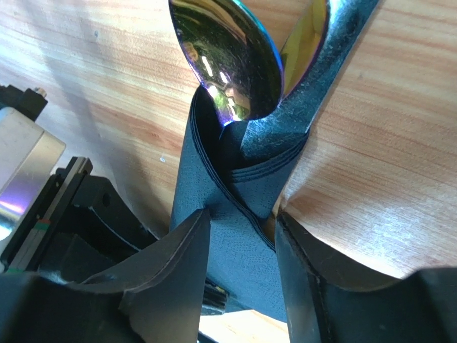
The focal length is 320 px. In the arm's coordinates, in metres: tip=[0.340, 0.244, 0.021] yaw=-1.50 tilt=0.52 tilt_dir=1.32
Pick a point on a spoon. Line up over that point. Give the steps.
Spoon: at (228, 48)
Where the gripper would land: (244, 216)
Gap right in the image ≈ 0.001 m
Gap up in the image ≈ 0.079 m
Image right, in the arm's axes = (cos(yaw), sin(yaw)) = (cos(-1.50), sin(-1.50)) = (0.071, -0.997)
Image up, in the arm's axes = (-sin(yaw), cos(yaw)) = (0.997, 0.071)
Move = gap right * image right + gap up * image up = 0.001 * (0.071, -0.997) + 0.079 * (0.997, 0.071) = (0.079, 0.005) m
Target = tip + move = (0.340, 0.244) + (0.079, 0.005) = (0.419, 0.249) m
Length of the move = sqrt(0.079^2 + 0.005^2) = 0.079 m
Lined up before the move (within 0.02 m)? 0.079 >= 0.02, so no
